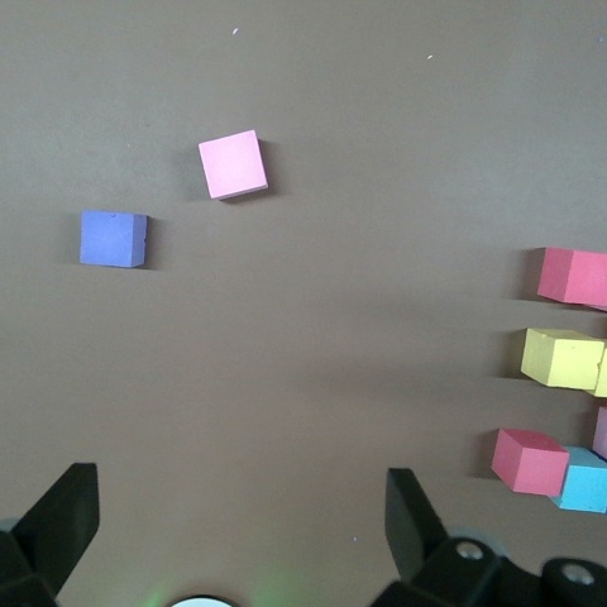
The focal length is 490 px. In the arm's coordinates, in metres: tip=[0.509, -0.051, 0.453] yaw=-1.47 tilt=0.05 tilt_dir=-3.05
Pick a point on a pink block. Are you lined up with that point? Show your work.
Pink block: at (232, 158)
Spot straight below the gripper: (265, 307)
Error right in the image: about -0.031 m
Error up in the image: about 0.172 m
Image right, in the arm's axes = (cos(yaw), sin(yaw)) = (cos(-1.47), sin(-1.47)) = (0.101, -0.995)
Image up, in the arm's axes = (-sin(yaw), cos(yaw)) = (0.995, 0.101)
Move = error right * image right + error up * image up = -0.031 * (0.101, -0.995) + 0.172 * (0.995, 0.101) = (0.168, 0.048) m
New position = tip + move = (0.509, -0.051) + (0.168, 0.048) = (0.677, -0.003) m
Length of the move = sqrt(0.168^2 + 0.048^2) = 0.175 m
Lined up (within 0.02 m)? 0.175 >= 0.02, so no
